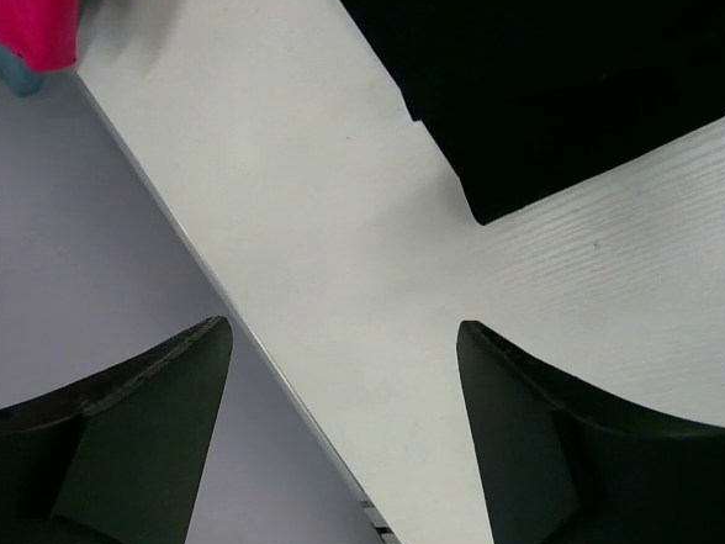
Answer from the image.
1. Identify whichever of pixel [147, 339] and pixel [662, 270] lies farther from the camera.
pixel [147, 339]
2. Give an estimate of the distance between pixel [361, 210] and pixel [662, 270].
143 mm
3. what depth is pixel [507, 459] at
99 mm
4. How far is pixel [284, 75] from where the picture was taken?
241 mm
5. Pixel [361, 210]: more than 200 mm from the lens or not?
yes
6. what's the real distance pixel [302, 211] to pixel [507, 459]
200 mm
